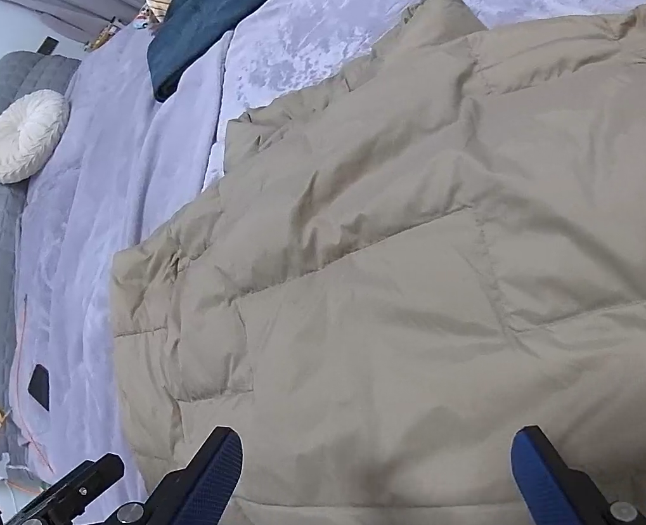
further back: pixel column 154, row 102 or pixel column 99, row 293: pixel column 154, row 102
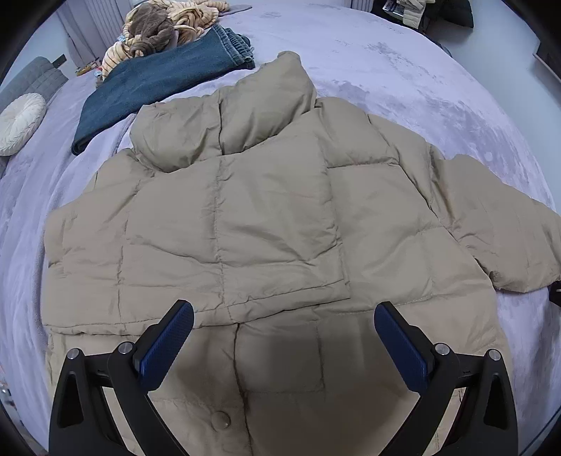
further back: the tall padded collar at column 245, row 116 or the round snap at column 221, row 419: tall padded collar
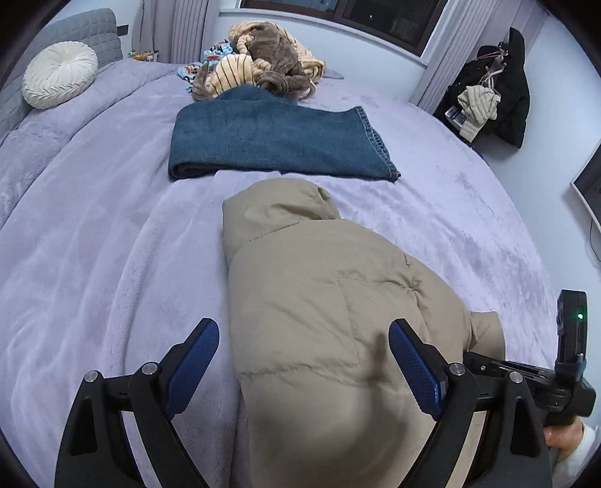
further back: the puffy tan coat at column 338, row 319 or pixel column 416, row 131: pixel column 416, row 131
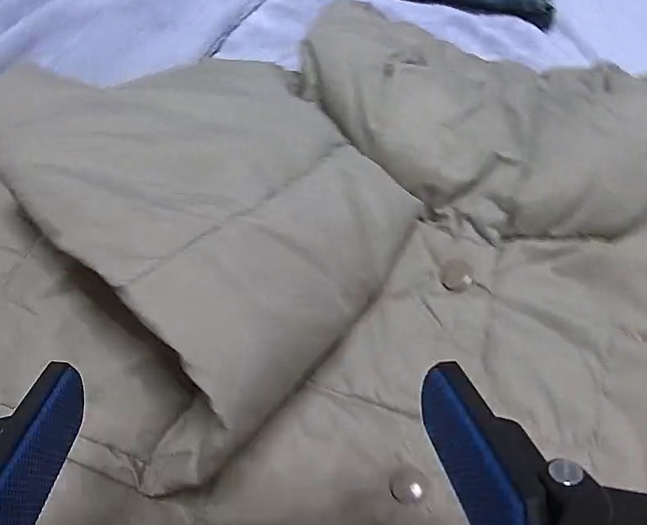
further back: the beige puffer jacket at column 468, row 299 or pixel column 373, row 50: pixel column 373, row 50
